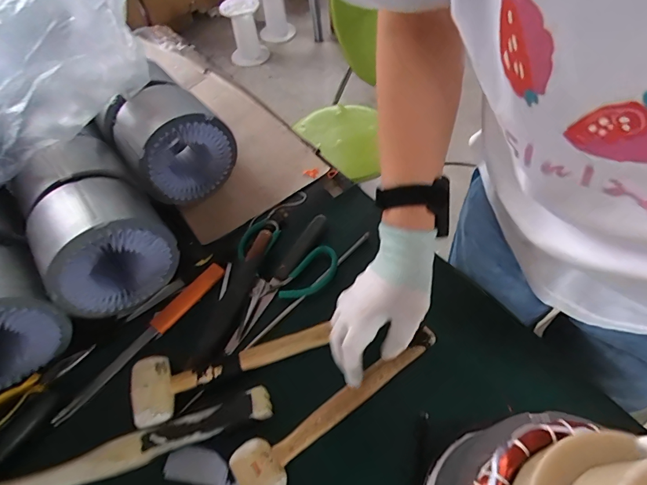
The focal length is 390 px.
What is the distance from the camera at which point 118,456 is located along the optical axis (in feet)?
1.39

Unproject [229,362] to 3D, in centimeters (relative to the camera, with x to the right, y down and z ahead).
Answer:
(-11.2, 14.4, 47.1)

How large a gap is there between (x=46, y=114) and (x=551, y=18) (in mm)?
619

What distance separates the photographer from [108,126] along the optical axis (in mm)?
614

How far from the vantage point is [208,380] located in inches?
18.42

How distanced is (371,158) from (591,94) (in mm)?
959

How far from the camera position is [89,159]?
62.5 cm

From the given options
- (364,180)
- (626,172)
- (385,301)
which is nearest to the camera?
(626,172)

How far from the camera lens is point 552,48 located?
0.615 ft

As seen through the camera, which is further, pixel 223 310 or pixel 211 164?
pixel 211 164

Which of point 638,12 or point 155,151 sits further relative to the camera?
point 155,151

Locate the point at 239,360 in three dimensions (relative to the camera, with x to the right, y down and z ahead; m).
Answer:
(-0.102, 0.142, 0.473)

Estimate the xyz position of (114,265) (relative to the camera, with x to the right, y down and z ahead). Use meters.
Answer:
(-0.268, 0.030, 0.504)

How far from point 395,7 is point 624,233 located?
0.778 ft

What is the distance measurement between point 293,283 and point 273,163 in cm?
25.6

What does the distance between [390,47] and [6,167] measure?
54.9cm

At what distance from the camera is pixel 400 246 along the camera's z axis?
394 millimetres

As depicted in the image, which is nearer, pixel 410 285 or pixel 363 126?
pixel 410 285

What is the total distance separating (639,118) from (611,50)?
0.124 ft

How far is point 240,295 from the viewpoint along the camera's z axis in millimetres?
544

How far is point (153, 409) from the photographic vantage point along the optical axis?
1.455 ft

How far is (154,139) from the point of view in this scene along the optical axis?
1.832 ft

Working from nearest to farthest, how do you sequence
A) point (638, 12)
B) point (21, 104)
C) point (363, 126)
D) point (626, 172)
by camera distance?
point (638, 12)
point (626, 172)
point (21, 104)
point (363, 126)
